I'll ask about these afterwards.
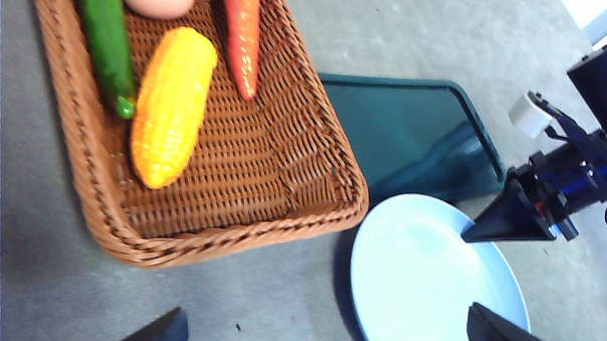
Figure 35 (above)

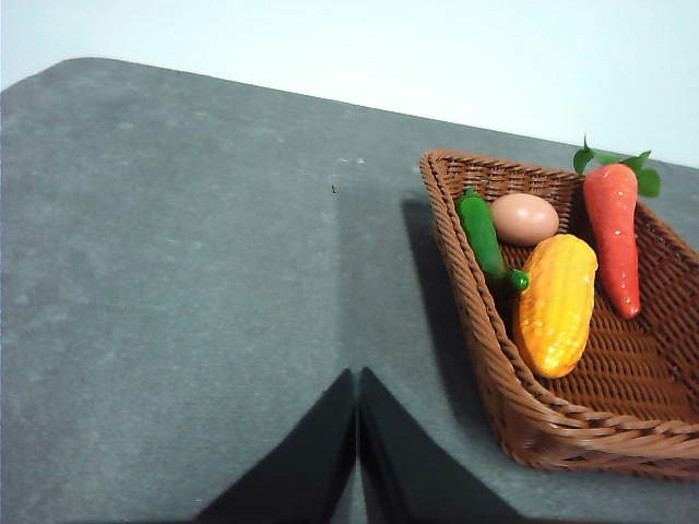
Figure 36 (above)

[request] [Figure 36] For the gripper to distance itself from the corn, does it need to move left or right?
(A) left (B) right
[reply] A
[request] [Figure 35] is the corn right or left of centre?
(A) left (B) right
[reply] A
